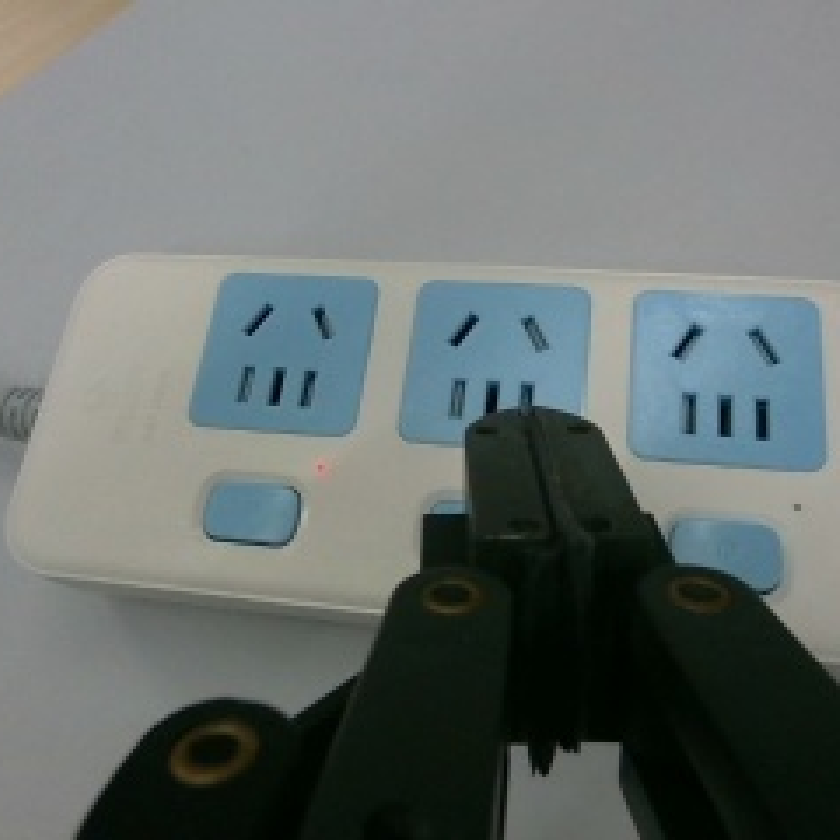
width of the blue button at 250,516? Answer: 1.2 cm
How long is the blue button at 250,516 in actual size? Answer: 1.8 cm
I'd like to know the distance between the blue button at 250,516 and the power strip at 271,386. Answer: 2.6 cm
Checking: how far is the power strip at 271,386 from my camera right now? Answer: 14.9 cm
